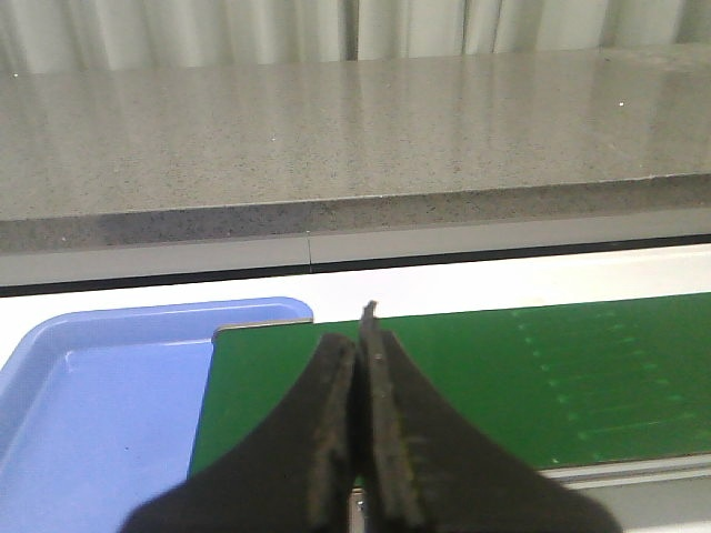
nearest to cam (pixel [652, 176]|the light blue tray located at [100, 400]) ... the light blue tray located at [100, 400]
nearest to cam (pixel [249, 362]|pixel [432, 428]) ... pixel [432, 428]
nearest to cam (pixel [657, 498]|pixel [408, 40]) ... pixel [657, 498]
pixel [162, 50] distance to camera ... 108.9 centimeters
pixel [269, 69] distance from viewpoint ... 107.7 centimeters
